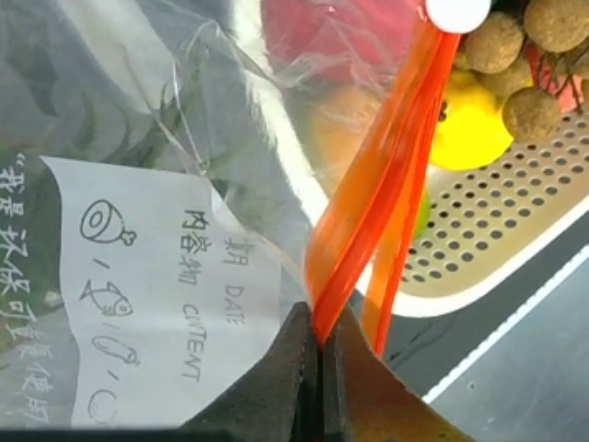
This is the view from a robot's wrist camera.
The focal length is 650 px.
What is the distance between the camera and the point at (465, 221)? approximately 0.39 metres
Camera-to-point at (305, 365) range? approximately 0.11 metres
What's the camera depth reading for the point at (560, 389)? approximately 0.58 metres
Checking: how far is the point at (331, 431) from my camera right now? approximately 0.08 metres
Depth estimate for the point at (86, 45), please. approximately 0.31 metres
